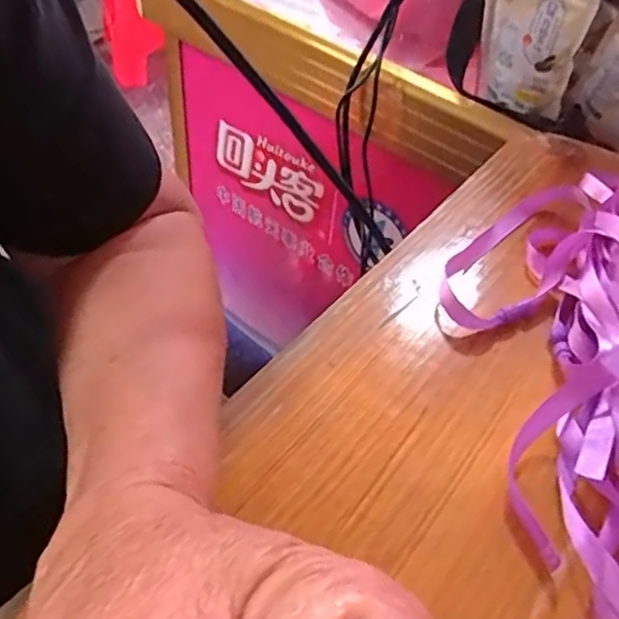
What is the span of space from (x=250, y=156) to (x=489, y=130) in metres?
0.319

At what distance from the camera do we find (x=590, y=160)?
0.428 metres

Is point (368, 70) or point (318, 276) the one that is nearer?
point (368, 70)

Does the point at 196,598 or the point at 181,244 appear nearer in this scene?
the point at 196,598

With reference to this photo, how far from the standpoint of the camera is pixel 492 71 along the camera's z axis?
0.520 m

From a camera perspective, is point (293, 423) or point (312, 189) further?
point (312, 189)

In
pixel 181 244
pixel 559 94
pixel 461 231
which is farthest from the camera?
pixel 559 94

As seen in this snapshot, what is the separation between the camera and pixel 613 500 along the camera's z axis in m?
0.237

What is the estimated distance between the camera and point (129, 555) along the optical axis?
0.403ft

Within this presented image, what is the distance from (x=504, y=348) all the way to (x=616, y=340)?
0.048 metres

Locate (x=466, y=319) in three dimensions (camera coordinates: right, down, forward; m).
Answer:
(0.073, 0.005, 0.303)

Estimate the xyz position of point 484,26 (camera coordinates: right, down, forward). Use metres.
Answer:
(0.137, -0.222, 0.507)

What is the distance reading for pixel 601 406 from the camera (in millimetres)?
260

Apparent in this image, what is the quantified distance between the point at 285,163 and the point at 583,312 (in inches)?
18.43

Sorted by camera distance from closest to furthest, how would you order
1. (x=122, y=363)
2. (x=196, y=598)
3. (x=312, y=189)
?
(x=196, y=598) → (x=122, y=363) → (x=312, y=189)

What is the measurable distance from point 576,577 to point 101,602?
0.561 feet

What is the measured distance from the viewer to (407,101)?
555 millimetres

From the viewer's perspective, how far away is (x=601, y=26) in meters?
0.471

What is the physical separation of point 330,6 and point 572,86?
0.315m

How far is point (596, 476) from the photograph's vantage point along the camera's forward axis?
0.235m

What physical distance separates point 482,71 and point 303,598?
501mm

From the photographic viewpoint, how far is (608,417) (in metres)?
0.254

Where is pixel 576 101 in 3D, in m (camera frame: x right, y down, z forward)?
(0.213, -0.166, 0.516)
